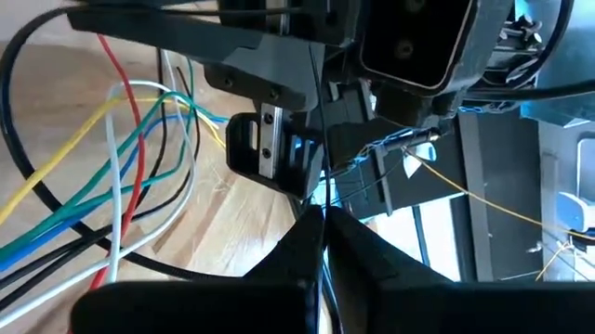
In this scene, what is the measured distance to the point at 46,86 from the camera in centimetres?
12.4

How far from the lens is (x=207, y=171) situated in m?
0.258

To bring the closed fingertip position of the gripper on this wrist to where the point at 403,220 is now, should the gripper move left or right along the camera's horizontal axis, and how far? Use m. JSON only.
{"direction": "right", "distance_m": 1.173}

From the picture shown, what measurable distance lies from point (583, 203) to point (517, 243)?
98.7 cm

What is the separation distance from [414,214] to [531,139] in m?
1.484

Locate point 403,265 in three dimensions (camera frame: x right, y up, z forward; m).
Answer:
(0.022, -0.020, 0.062)

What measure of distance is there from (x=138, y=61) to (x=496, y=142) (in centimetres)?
379.2

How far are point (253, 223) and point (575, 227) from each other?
344.8cm

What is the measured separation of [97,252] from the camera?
124 mm

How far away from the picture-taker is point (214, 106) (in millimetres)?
324

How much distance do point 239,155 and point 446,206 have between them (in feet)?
11.917

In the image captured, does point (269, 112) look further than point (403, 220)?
No

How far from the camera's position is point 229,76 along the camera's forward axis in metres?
0.138

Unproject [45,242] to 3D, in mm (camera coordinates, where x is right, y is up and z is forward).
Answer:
(-88, -26, 104)

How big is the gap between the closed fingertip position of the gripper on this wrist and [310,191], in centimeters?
5.7

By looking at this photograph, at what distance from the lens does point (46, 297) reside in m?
0.100

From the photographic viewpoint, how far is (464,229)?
11.112 feet

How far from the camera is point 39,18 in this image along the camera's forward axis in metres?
0.124

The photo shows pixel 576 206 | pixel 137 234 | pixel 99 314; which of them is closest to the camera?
pixel 99 314

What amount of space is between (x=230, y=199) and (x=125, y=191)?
140mm

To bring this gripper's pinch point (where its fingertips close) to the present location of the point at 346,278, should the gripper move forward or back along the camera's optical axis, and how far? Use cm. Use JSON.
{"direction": "back", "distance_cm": 3.3}

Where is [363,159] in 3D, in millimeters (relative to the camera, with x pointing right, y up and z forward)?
(120, 16, 556)

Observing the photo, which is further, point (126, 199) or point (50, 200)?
point (126, 199)

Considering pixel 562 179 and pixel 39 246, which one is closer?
pixel 39 246

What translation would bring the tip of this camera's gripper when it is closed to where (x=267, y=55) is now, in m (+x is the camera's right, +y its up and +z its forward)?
(-0.022, 0.060, 0.000)

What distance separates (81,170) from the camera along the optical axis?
0.129 metres

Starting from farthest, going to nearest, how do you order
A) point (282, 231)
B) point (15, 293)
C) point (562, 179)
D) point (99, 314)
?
point (562, 179) → point (282, 231) → point (15, 293) → point (99, 314)
